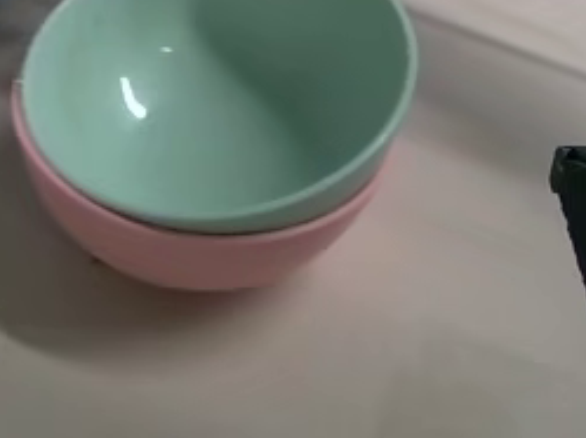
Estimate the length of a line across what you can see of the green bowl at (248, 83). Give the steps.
Actual size ≈ 12.6 cm
Endpoints: (22, 83), (413, 83)
Apparent size = 413 − 22 = 391 px
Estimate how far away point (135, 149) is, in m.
0.35
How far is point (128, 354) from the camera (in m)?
0.30
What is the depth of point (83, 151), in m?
0.33
